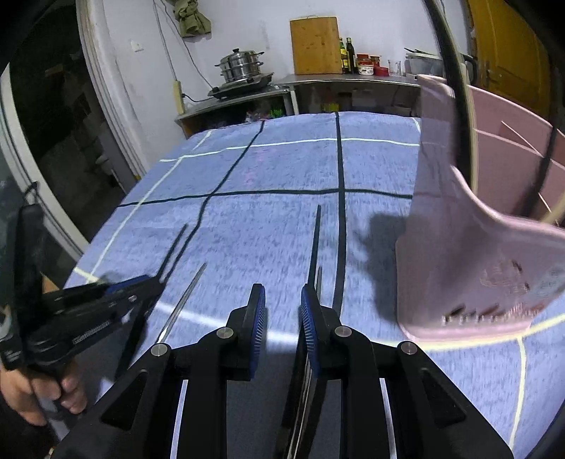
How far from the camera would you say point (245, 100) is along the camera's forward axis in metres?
0.99

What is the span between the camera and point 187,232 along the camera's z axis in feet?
0.78

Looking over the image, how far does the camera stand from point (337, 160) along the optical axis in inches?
10.81

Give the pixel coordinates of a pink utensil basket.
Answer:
(476, 265)

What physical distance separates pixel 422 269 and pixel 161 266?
0.23 meters

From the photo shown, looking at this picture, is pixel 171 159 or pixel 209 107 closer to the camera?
pixel 171 159

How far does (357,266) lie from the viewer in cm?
16.4

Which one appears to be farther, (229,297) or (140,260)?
(140,260)

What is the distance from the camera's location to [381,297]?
14.1cm

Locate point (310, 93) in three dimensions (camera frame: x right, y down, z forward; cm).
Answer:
(18.4, -90.3, 113.6)

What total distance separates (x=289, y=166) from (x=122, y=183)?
82.14 inches

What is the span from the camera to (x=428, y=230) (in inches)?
3.76

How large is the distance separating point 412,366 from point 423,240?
0.07 meters

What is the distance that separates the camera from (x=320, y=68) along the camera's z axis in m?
1.07

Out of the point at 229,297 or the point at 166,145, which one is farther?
the point at 166,145

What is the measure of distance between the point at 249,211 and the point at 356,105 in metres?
1.33

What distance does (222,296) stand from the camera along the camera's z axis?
0.564 feet

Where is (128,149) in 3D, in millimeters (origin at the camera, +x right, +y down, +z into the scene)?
(-899, -518, 969)
